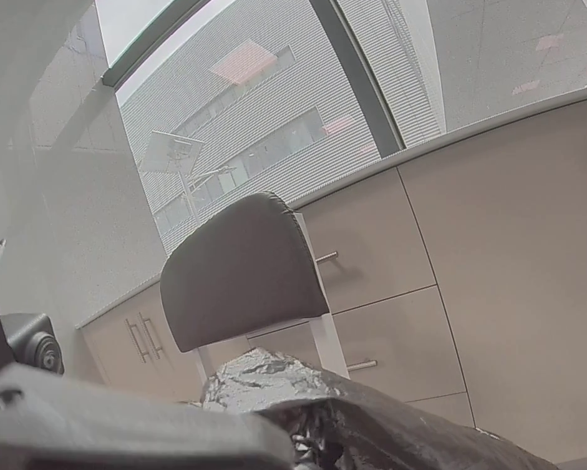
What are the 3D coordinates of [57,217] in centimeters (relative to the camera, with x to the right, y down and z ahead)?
(-98.6, -11.8, 121.7)

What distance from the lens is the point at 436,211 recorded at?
53.2cm

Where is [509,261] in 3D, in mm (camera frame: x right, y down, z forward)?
(362, 29, 479)

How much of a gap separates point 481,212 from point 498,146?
113 millimetres

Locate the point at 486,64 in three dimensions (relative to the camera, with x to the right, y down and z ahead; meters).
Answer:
(0.575, -0.558, 0.885)

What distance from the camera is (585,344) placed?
414 millimetres

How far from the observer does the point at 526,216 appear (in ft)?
1.52

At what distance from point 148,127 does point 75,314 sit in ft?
3.04

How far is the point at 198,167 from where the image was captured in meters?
1.38

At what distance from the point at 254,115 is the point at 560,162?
102.1 cm

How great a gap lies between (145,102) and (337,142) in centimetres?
103.7

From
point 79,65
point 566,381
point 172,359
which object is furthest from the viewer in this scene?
point 79,65

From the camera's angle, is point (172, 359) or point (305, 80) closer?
point (172, 359)

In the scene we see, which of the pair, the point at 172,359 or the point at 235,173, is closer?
the point at 172,359

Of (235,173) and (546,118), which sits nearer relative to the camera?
(546,118)

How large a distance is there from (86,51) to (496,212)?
2136 mm

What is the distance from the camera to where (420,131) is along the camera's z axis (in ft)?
3.26

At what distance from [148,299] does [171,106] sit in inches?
37.62

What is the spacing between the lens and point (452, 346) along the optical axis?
52.8cm

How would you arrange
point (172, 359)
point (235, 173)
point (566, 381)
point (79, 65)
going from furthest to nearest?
point (79, 65) → point (235, 173) → point (172, 359) → point (566, 381)

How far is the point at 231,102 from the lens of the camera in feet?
4.16

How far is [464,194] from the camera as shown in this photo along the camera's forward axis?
508mm

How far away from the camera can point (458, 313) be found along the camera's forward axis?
52.2 cm
